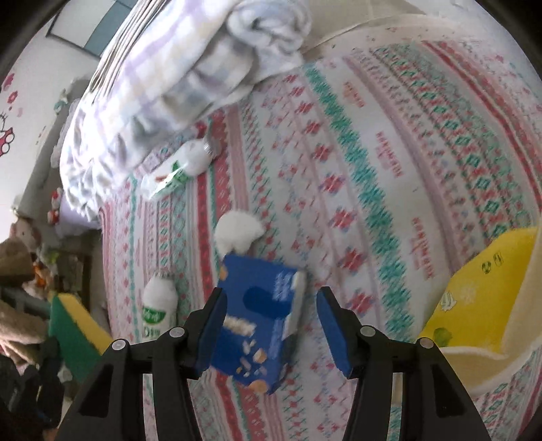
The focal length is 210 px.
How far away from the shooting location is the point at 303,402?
0.12 m

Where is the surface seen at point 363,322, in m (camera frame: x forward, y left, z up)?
(0.116, -0.058, -0.053)

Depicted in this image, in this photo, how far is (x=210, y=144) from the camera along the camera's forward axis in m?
0.18

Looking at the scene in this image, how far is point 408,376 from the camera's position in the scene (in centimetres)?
5.5

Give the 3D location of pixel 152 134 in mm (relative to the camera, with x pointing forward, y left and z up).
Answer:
(192, 140, 122)

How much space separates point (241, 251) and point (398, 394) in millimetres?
162

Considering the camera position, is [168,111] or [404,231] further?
[168,111]

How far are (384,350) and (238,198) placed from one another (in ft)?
0.52

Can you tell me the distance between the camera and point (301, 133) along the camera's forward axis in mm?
161

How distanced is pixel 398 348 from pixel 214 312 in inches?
3.35

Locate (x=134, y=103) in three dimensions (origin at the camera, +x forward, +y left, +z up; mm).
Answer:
(156, 152, 149)

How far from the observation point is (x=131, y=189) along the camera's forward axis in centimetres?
29.1

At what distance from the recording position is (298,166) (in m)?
0.16

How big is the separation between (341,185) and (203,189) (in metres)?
0.14

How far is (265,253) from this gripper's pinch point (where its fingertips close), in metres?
0.04

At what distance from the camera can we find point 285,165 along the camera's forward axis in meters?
0.16

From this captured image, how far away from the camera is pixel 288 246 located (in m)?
0.15

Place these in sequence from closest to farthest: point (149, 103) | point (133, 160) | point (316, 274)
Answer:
point (316, 274) → point (149, 103) → point (133, 160)

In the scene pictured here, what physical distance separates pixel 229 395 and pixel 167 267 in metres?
0.15

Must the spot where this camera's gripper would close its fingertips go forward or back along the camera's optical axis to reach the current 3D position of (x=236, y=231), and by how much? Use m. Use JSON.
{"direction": "forward", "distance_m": 0.037}

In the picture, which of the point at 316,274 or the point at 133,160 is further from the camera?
the point at 133,160

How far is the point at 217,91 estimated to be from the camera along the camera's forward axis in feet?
0.55

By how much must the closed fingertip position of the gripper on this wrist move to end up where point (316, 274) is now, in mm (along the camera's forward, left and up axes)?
(8, -29, 12)

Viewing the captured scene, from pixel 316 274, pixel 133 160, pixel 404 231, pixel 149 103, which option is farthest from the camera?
pixel 133 160

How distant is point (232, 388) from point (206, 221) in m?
0.16

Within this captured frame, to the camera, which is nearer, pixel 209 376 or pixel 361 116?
pixel 361 116

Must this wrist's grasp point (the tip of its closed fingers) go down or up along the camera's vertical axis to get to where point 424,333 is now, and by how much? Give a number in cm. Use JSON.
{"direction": "down", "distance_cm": 2.0}
